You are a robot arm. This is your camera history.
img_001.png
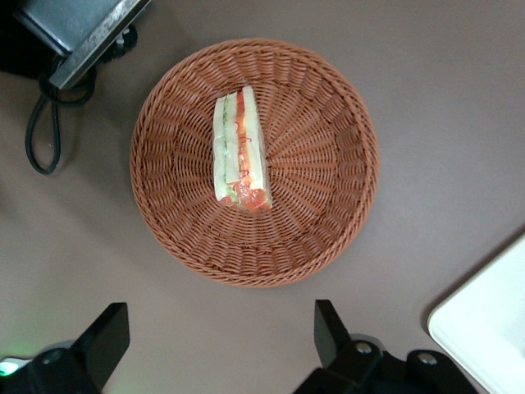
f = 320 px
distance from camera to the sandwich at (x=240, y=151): 32cm
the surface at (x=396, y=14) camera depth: 38cm
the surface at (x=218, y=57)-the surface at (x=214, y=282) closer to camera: the surface at (x=218, y=57)
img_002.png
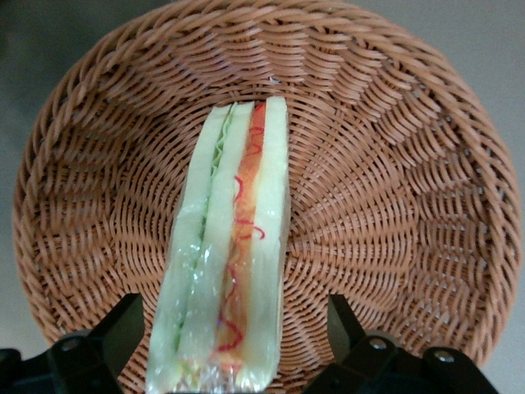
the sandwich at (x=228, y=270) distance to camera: 13cm
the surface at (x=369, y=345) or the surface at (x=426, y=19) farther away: the surface at (x=426, y=19)
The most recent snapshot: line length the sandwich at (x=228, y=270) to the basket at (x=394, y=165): 14cm
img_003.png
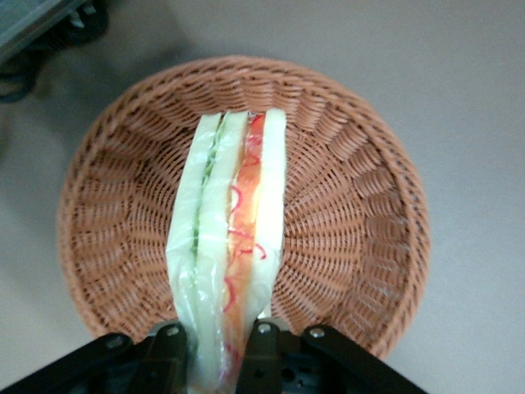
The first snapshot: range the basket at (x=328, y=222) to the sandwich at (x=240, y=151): 16cm
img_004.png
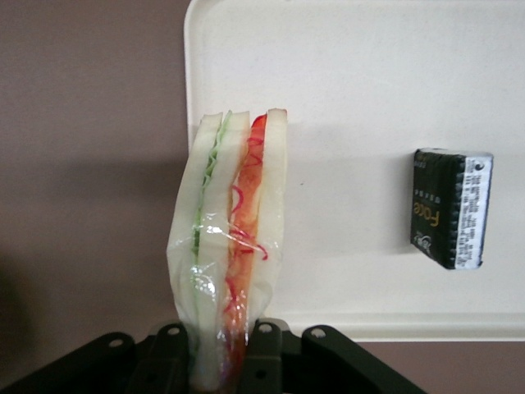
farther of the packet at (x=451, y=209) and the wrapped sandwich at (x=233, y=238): the packet
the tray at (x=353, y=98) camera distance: 23cm
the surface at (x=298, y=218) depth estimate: 25cm
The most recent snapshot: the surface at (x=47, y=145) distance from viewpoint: 24cm
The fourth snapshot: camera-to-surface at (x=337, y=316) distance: 27cm
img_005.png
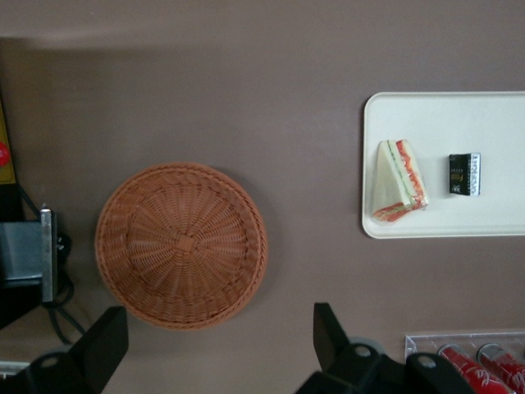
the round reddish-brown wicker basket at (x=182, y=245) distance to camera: 58cm
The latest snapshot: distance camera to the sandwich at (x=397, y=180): 52cm
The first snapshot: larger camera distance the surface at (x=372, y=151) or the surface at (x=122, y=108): the surface at (x=122, y=108)
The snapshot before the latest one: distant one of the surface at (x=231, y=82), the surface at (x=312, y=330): the surface at (x=231, y=82)
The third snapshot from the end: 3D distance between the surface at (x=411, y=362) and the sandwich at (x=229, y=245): 29cm
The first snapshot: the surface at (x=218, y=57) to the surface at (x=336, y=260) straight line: 30cm
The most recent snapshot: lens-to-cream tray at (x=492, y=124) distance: 58cm
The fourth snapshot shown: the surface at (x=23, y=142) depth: 24cm
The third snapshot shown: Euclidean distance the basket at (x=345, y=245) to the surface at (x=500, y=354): 20cm
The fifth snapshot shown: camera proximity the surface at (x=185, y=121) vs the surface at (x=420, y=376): the surface at (x=420, y=376)
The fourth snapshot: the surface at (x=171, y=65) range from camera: 23cm
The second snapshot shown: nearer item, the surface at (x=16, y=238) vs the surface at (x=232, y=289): the surface at (x=232, y=289)
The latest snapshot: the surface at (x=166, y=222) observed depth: 57cm
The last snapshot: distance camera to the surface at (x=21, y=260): 54cm
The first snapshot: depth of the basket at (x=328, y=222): 41cm
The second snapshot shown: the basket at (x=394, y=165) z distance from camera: 21cm
